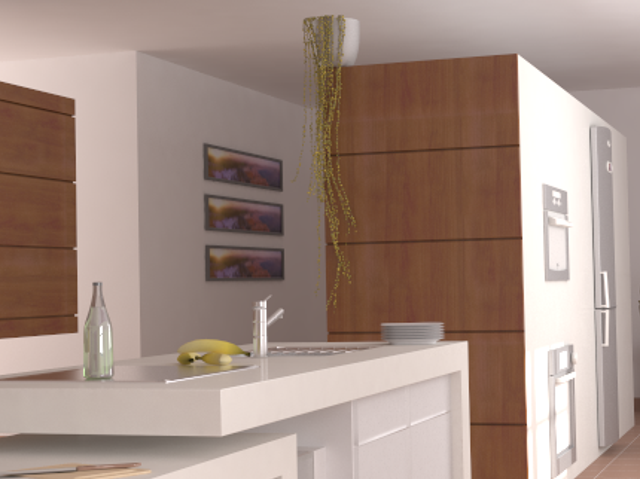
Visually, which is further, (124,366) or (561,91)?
(561,91)

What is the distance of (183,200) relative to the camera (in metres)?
8.82

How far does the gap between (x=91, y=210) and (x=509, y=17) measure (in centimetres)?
288

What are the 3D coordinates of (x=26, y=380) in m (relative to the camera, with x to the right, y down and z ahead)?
(-0.70, 0.34, 3.19)

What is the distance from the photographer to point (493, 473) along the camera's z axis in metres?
5.66

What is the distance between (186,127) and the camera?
889 centimetres

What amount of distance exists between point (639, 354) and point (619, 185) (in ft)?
6.21

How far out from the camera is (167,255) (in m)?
8.58

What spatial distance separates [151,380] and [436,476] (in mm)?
1714

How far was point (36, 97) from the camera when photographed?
6.51 metres

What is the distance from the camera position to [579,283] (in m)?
7.05

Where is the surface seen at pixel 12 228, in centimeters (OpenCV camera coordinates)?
(-144, -5, 629)

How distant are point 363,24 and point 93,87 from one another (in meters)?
1.89

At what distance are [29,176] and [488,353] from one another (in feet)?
7.91

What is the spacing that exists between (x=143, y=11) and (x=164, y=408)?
455cm

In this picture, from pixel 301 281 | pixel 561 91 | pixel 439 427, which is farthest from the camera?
pixel 301 281

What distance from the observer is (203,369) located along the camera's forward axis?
3.43 metres

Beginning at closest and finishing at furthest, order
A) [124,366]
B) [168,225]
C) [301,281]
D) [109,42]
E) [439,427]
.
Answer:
1. [124,366]
2. [439,427]
3. [109,42]
4. [168,225]
5. [301,281]

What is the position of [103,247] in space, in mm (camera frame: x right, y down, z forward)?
(-1348, 51, 8305)

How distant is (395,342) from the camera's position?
4.64m

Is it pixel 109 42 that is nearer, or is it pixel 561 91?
pixel 561 91

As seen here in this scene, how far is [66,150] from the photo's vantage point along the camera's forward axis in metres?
6.75

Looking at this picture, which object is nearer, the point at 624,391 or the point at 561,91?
the point at 561,91
